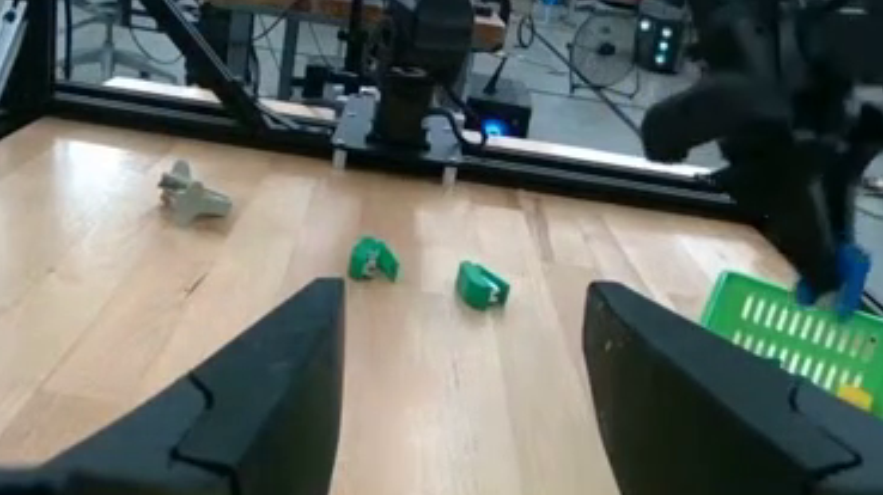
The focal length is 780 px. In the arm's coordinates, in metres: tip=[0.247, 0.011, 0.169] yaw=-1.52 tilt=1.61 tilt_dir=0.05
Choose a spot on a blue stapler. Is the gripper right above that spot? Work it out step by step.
Blue stapler: pixel (845, 273)
Where the gripper would land: below the picture
Error right in the picture ≈ 0.229 m
Error up in the picture ≈ 0.258 m
Picture right, in the arm's axes = (cos(yaw), sin(yaw)) = (cos(-1.52), sin(-1.52)) = (0.051, -0.999)
Picture up, in the arm's axes = (-sin(yaw), cos(yaw)) = (0.999, 0.051)
Move = error right × picture right + error up × picture up = 0.229 × (0.051, -0.999) + 0.258 × (0.999, 0.051) = (0.269, -0.216) m
Target = tip + move = (0.247, 0.011) + (0.269, -0.216) = (0.516, -0.205) m
Distance to move = √(0.269² + (-0.216)²) = 0.345 m
Lined up (within 0.02 m)? 0.345 ≥ 0.02, so no
